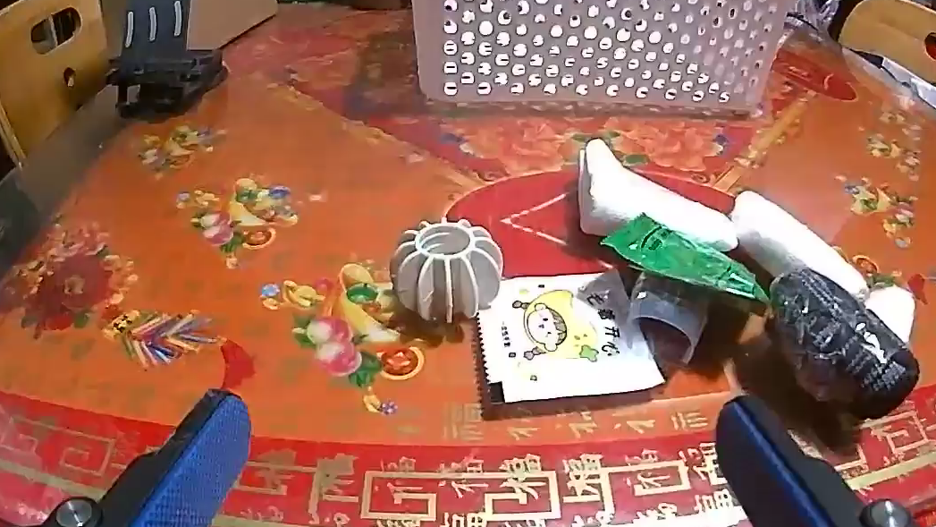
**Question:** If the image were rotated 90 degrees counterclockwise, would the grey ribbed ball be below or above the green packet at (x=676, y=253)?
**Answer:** below

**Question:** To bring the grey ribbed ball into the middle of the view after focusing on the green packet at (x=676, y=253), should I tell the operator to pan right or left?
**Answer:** left

